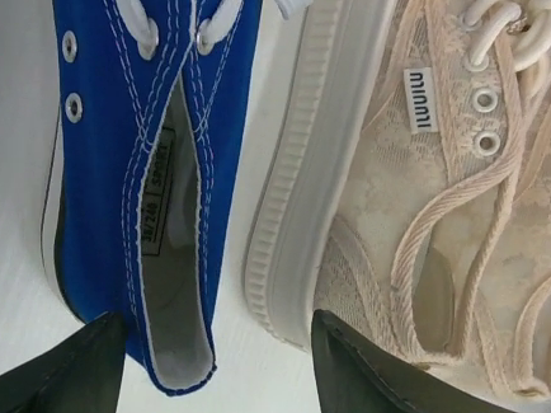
Q: How far is the blue sneaker @ (158,31) from me, looking through this camera?
A: Roughly 11.4 centimetres
Q: Does the blue sneaker @ (158,31) lie on the left-hand or right-hand side of the gripper?
A: Left
